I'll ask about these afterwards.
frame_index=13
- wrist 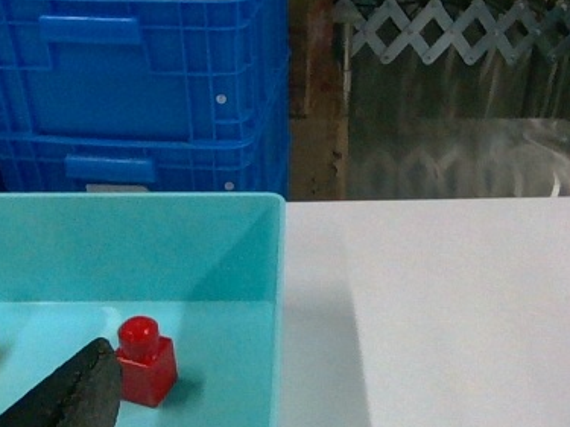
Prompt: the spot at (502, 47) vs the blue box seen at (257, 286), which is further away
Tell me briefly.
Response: The spot at (502, 47), by depth.

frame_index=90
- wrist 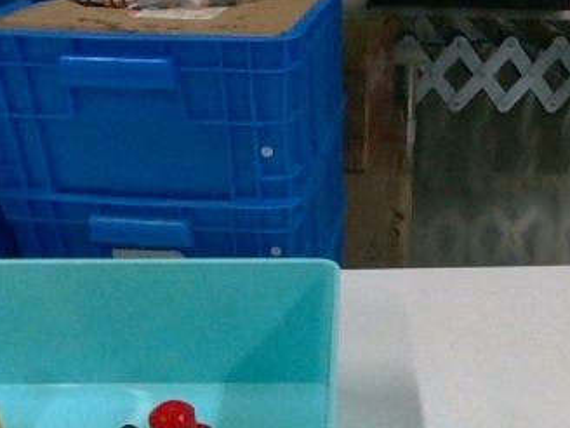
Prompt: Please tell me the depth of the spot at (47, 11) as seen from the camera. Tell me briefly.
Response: About 0.783 meters from the camera.

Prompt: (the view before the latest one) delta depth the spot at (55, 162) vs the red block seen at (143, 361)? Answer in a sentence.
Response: The spot at (55, 162) is 0.322 meters farther back.

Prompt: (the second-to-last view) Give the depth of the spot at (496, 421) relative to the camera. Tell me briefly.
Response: About 0.408 meters.

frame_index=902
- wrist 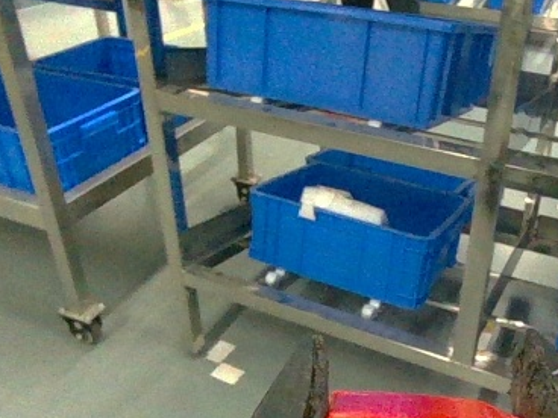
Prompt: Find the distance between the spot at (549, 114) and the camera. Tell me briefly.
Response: 1.306 meters or so.

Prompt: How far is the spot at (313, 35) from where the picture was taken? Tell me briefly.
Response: Roughly 1.034 meters from the viewpoint.

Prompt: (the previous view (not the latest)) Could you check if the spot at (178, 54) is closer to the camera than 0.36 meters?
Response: No

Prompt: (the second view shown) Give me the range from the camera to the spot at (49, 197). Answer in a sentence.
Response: It's roughly 0.731 meters from the lens.

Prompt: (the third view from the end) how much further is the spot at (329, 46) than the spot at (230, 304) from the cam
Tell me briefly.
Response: Roughly 0.746 meters farther from the camera.

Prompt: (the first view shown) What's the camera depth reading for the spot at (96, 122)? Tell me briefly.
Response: 0.694 meters.

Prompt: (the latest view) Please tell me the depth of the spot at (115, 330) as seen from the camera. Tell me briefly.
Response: 1.634 meters.

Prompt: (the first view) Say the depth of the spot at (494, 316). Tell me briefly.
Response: Roughly 0.503 meters.

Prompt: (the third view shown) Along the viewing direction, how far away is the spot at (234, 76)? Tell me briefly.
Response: 1.150 meters from the camera.

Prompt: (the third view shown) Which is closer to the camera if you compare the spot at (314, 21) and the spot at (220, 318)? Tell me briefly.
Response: The spot at (314, 21), it seems.

